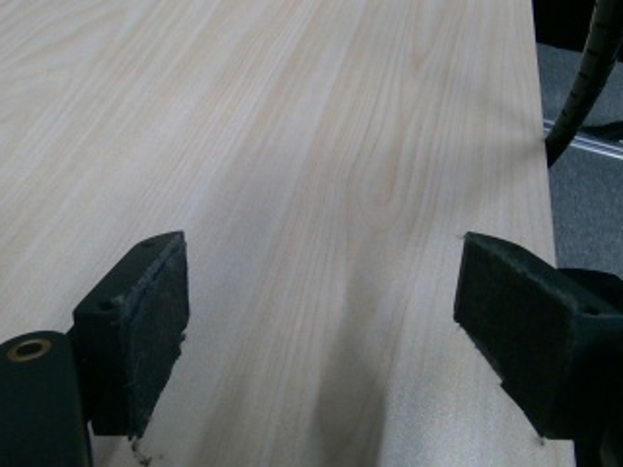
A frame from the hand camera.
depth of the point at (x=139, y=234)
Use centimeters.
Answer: 15.3
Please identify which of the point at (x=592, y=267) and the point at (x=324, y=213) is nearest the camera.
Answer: point at (x=324, y=213)
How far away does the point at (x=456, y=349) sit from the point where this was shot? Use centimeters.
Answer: 14.3
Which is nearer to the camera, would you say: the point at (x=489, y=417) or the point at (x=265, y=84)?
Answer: point at (x=489, y=417)
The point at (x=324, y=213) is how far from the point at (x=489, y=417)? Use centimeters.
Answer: 9.0
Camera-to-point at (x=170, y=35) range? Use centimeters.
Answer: 22.7
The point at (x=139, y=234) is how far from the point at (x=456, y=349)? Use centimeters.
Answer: 11.9
